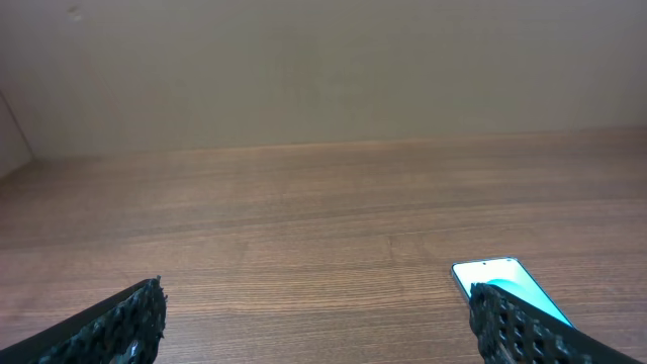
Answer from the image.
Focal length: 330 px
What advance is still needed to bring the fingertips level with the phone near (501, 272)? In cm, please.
About 17.5 centimetres
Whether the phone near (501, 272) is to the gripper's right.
Yep
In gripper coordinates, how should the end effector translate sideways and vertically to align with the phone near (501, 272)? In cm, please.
Right 17.3 centimetres, down 14.4 centimetres
